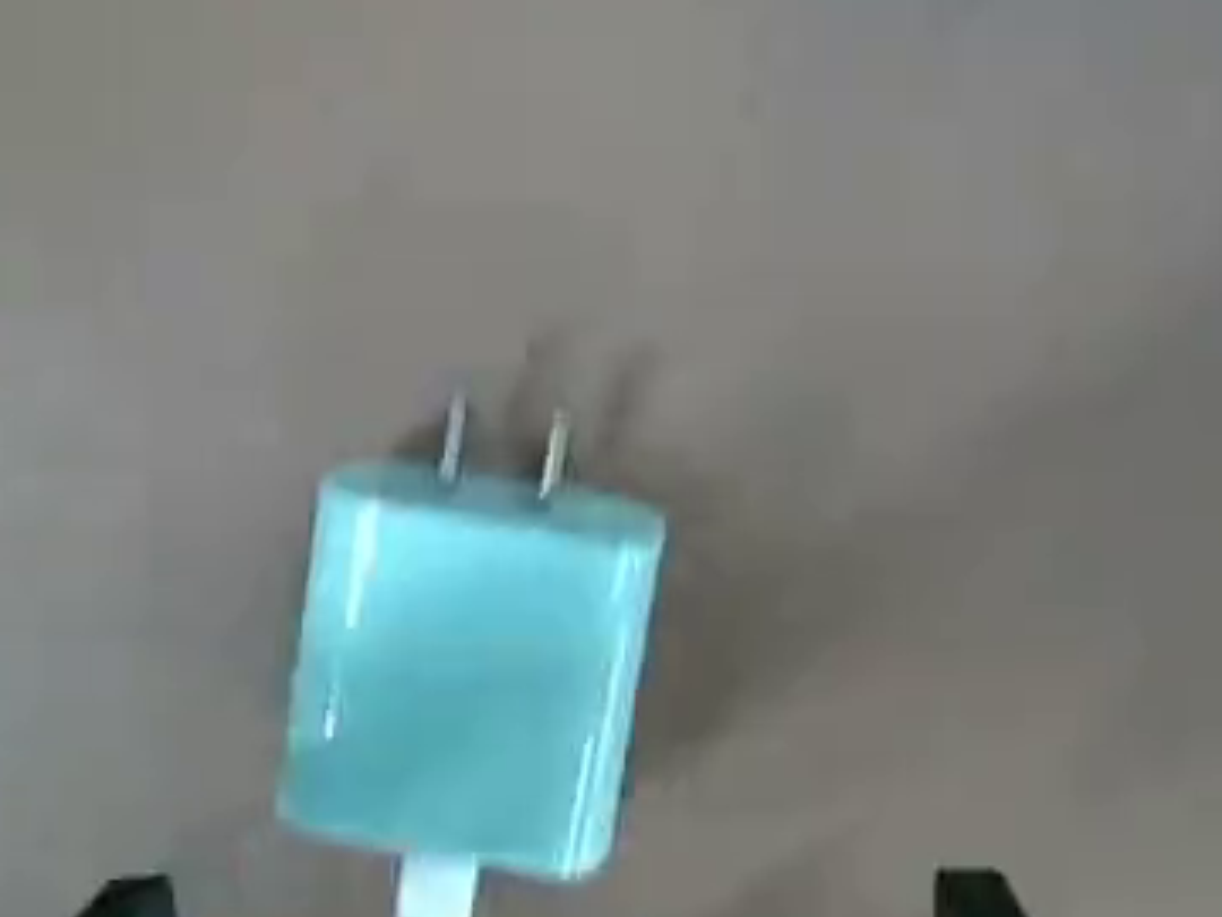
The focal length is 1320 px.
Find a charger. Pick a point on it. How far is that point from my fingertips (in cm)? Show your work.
Where the fingertips would meet: at (567, 884), depth: about 15.6 cm
Charger: at (473, 640), depth: about 15.5 cm
Ahead = object depth - fingertip depth = 15.5 - 15.6 = -0.1 cm
Right of the fingertips: about -1.1 cm
Down from the fingertips: about -2.9 cm
Total distance = sqrt(ahead^2 + right^2 + down^2) = sqrt((-0.1)^2 + (-1.1)^2 + (-2.9)^2) = 3.1 cm
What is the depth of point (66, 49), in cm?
17.5
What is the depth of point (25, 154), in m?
0.177
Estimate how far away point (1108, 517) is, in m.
0.179
